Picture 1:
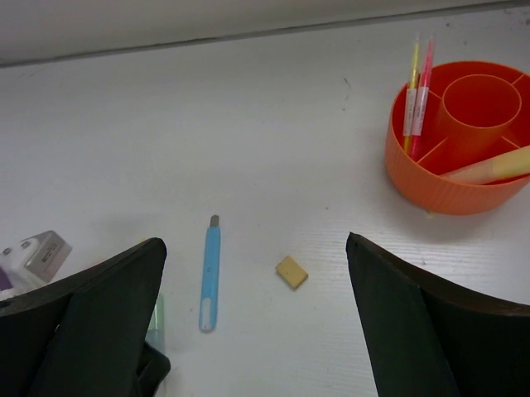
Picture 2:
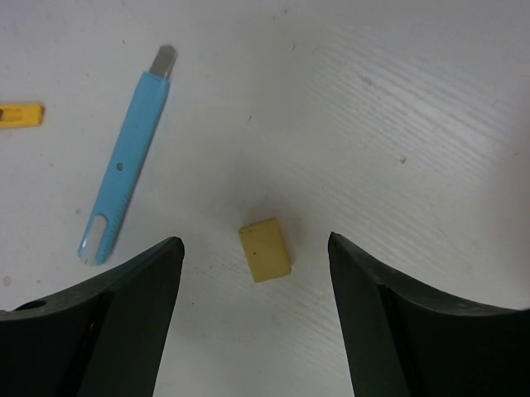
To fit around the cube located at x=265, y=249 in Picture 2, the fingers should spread 24 mm.
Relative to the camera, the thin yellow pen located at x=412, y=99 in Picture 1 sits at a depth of 335 mm.
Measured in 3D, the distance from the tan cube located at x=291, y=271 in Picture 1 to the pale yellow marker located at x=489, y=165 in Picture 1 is 219 mm.
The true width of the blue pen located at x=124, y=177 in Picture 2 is 19 mm.
